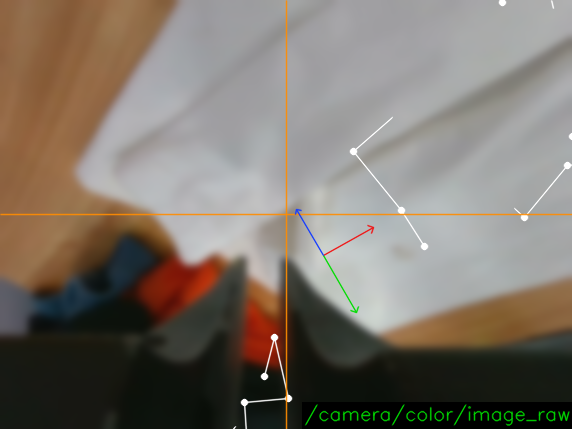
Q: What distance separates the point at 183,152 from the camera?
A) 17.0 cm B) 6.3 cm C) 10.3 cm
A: A
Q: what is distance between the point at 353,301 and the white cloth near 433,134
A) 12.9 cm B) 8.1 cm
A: A
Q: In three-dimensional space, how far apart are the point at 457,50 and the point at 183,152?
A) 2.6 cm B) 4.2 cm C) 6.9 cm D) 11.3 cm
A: D
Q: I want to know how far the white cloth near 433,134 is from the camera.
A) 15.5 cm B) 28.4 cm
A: A
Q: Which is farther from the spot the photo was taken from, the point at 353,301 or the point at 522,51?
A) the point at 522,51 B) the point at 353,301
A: B
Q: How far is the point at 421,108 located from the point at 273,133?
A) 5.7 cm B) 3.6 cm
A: A
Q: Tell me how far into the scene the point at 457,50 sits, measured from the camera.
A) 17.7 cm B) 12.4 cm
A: B
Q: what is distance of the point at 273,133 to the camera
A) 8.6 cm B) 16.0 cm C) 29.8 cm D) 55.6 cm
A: B
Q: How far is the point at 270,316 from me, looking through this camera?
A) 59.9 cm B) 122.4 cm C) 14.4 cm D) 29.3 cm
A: D
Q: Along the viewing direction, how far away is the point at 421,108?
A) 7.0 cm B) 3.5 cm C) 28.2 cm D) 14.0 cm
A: D
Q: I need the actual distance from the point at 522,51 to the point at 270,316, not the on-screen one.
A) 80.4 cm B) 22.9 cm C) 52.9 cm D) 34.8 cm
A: B
